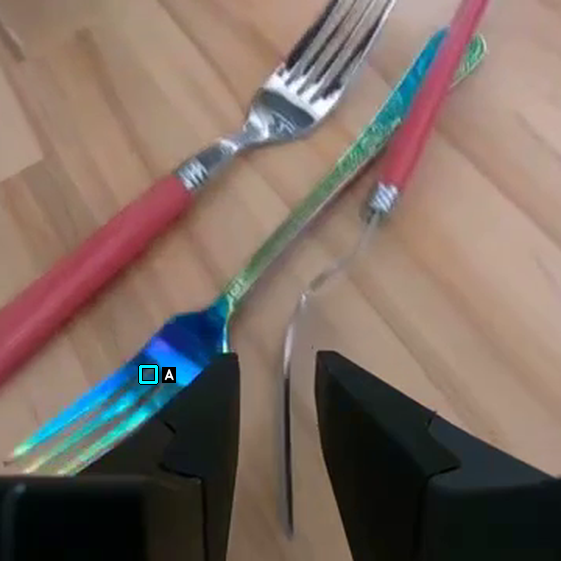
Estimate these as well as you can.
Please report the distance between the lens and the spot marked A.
0.149 m
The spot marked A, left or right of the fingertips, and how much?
left by 0.036 m
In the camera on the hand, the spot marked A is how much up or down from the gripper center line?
down by 0.022 m
